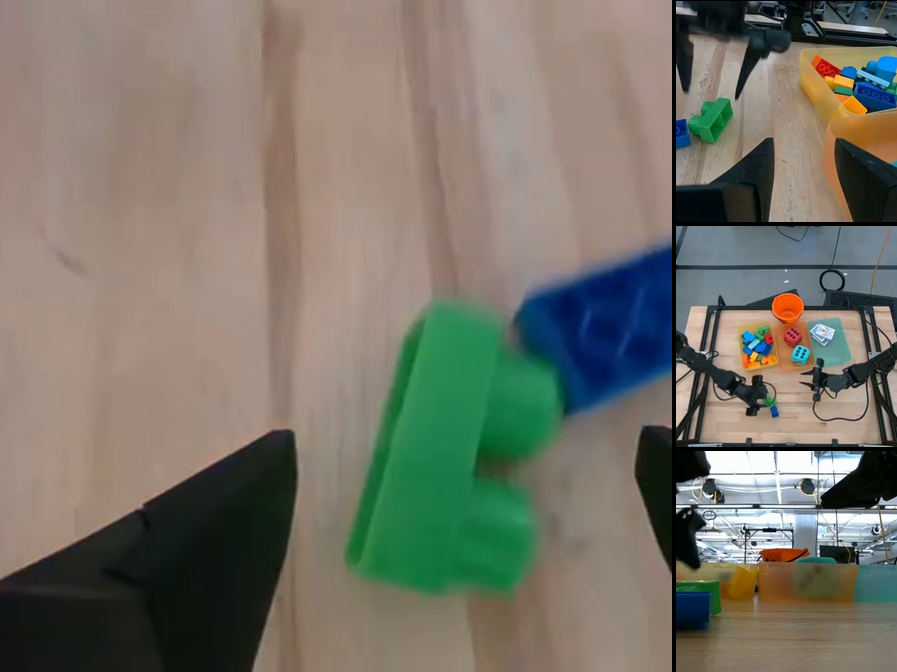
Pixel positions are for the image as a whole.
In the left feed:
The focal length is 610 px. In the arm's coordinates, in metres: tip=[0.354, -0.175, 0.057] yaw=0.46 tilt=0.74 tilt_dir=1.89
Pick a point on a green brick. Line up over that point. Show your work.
Green brick: at (456, 454)
Spot straight below the gripper: (432, 478)
Offset right in the image ≈ 0.006 m
Offset up in the image ≈ 0.006 m
Image right, in the arm's axes = (cos(yaw), sin(yaw)) = (cos(0.46), sin(0.46)) = (0.896, 0.444)
Image up, in the arm's axes = (-sin(yaw), cos(yaw)) = (-0.444, 0.896)
Move = offset right * image right + offset up * image up = 0.006 * (0.896, 0.444) + 0.006 * (-0.444, 0.896) = (0.003, 0.008) m
Goal = tip + move = (0.354, -0.175) + (0.003, 0.008) = (0.357, -0.167) m
Length of the move = sqrt(0.003^2 + 0.008^2) = 0.009 m
Already lined up (within 0.02 m)? 0.009 < 0.02, so yes
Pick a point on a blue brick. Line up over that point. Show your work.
Blue brick: at (626, 322)
Spot straight below the gripper: (432, 478)
Offset right in the image ≈ 0.055 m
Offset up in the image ≈ 0.044 m
Image right, in the arm's axes = (cos(yaw), sin(yaw)) = (cos(0.46), sin(0.46)) = (0.896, 0.444)
Image up, in the arm's axes = (-sin(yaw), cos(yaw)) = (-0.444, 0.896)
Move = offset right * image right + offset up * image up = 0.055 * (0.896, 0.444) + 0.044 * (-0.444, 0.896) = (0.030, 0.064) m
Goal = tip + move = (0.354, -0.175) + (0.030, 0.064) = (0.384, -0.111) m
Length of the move = sqrt(0.030^2 + 0.064^2) = 0.071 m
Already lined up (within 0.02 m)? 0.071 >= 0.02, so no
